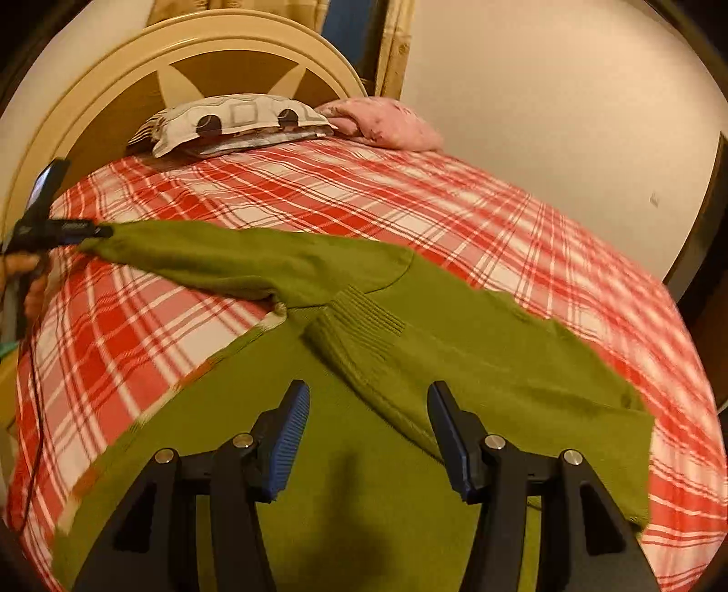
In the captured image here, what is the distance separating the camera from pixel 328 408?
176mm

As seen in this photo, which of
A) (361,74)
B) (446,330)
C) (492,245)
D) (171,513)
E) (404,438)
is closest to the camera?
(171,513)

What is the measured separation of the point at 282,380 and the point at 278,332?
0.043m

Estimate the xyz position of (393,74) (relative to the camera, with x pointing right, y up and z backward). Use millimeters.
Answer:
(152, 1364, -1162)

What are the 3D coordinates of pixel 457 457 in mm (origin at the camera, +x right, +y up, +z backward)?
(27, -44, -73)

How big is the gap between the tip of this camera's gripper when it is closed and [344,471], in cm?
6.2

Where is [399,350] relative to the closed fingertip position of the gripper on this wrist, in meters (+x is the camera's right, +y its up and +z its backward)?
(0.024, 0.007, -0.084)

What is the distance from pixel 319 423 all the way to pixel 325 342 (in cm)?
6.2

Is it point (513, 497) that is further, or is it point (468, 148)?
point (468, 148)

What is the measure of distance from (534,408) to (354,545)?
17.4cm

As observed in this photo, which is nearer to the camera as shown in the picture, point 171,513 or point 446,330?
point 171,513

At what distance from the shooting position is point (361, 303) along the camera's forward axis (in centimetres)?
23.6

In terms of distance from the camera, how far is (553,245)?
1.779ft

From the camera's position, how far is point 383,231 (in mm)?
382

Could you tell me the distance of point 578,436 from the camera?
0.567 feet

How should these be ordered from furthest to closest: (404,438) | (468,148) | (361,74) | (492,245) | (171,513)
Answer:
(468,148), (361,74), (492,245), (404,438), (171,513)

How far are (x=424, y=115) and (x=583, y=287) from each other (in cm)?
154.6

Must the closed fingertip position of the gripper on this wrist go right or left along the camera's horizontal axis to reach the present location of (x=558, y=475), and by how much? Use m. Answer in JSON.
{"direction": "right", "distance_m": 0.056}

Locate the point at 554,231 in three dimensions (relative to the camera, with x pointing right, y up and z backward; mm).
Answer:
(533, 231, -640)

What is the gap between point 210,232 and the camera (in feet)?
0.953

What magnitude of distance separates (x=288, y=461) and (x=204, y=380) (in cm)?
12.1

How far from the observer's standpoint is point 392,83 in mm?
1212

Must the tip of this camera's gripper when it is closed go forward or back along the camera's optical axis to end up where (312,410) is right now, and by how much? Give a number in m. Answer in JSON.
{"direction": "forward", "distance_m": 0.043}

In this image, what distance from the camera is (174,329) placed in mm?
193

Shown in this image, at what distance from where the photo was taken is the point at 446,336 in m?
0.242

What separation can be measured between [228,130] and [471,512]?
0.814 metres

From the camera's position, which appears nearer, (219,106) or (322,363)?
(322,363)
